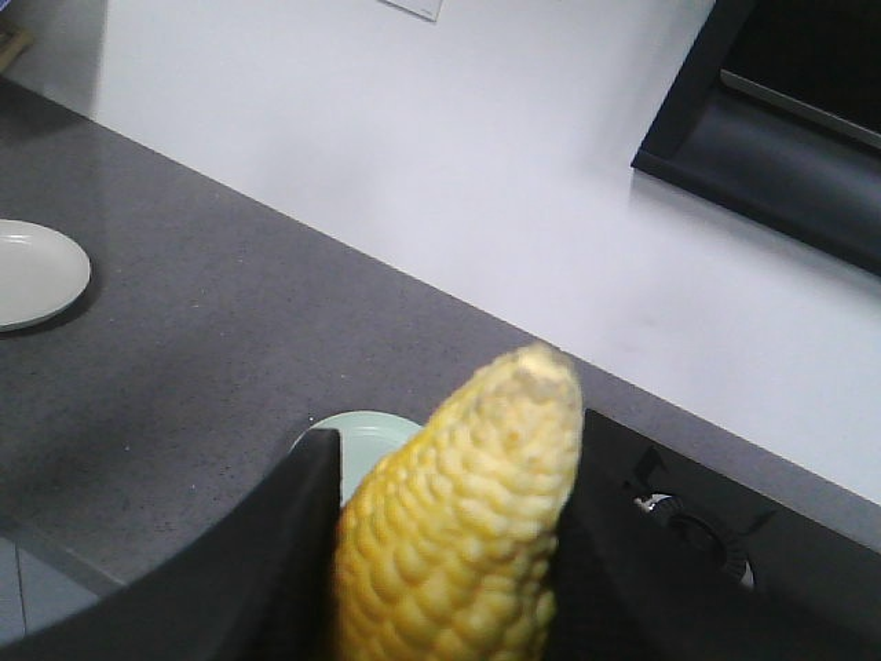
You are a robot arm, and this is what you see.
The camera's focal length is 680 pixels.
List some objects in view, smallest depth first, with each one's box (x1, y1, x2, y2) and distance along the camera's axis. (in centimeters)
1. black gas stove: [546, 410, 881, 661], 8.0 cm
2. black range hood: [633, 0, 881, 274], 74.3 cm
3. white plate: [311, 410, 421, 503], 75.4 cm
4. white plate: [0, 219, 91, 330], 81.6 cm

